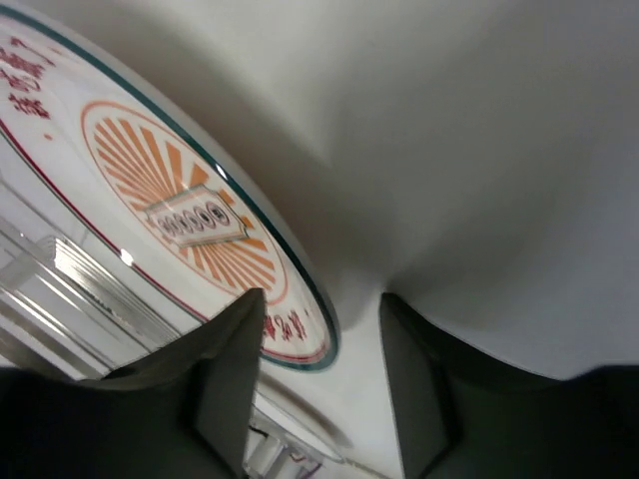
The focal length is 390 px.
- Distance between pixel [480, 144] and pixel [580, 93] please
Use cm. Round it. Tell me briefly.
- I'd say 2 cm.
- Order pixel [448, 154] and pixel [166, 232] by distance to the camera: which is closest? Tell me briefly.
- It looks like pixel [448, 154] is nearer.
- Is pixel [525, 318] nearer the camera than pixel [580, 93], or is it the reverse? Tell me briefly.
- Looks like pixel [580, 93].
- From where this photo was taken, how far away is pixel [132, 443]? Use cm. Round it. Tell me briefly.
- It's roughly 5 cm from the lens.
- Compute the norm of the vector from pixel [132, 443] to pixel [448, 154]. Use cm. Round it. Tell me briefly.
- 8 cm
- What distance is pixel [326, 83] from the camera at? Use cm. Round it. Tell me briefly.
- Somewhere near 9 cm.
- Pixel [480, 144] — depth? Use cm. Round it. Tell me briefly.
- Around 8 cm.
- Using depth, how far is pixel [166, 232] from pixel [525, 318]? Use cm. Round it. Tell me briefly.
- I get 19 cm.
